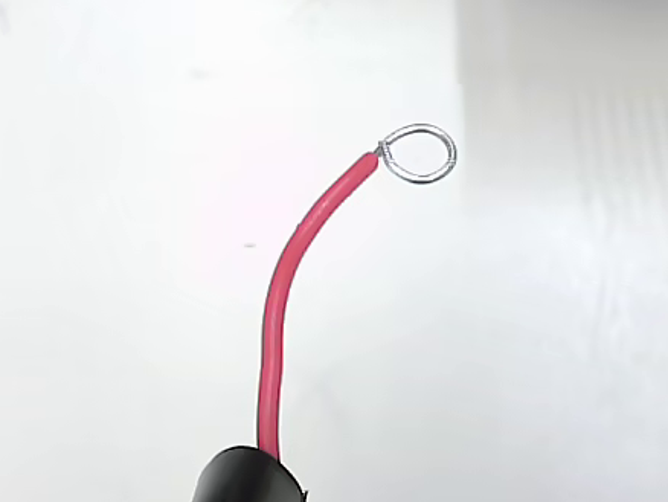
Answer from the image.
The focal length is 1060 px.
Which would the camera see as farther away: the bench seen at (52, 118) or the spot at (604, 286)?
the bench seen at (52, 118)
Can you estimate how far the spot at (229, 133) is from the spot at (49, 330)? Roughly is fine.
7 cm
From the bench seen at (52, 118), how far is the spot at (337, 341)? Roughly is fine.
11 cm
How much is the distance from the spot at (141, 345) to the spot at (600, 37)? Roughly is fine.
15 cm
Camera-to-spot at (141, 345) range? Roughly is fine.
27 cm
